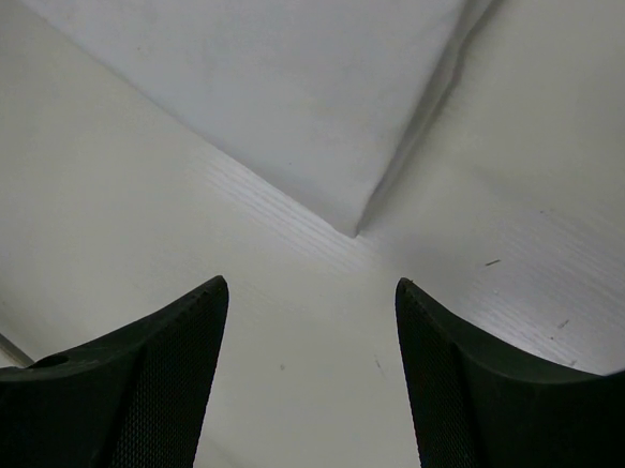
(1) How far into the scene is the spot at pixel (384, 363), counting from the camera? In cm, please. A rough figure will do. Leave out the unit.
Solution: 26
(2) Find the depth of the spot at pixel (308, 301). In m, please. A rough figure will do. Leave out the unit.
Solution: 0.27
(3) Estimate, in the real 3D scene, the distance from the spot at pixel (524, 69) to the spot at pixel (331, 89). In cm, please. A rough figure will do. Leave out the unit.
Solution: 9
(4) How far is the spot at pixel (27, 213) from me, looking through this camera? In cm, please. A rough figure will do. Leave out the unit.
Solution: 36
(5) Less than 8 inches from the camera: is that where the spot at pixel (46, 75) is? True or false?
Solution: false
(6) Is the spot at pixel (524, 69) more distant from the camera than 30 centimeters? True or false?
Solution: false
